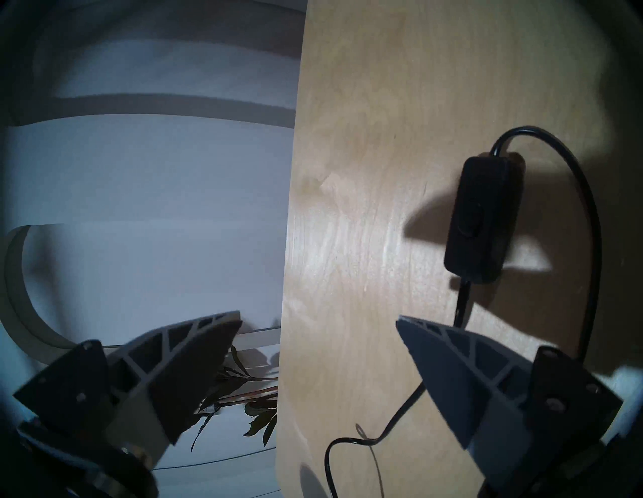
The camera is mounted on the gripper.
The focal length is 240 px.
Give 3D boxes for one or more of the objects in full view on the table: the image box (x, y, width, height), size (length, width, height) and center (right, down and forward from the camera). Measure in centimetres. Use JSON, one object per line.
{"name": "black inline cord switch", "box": [444, 156, 80, 128], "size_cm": [5.7, 2.4, 1.9], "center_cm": [7.8, -1.4, 11.0]}

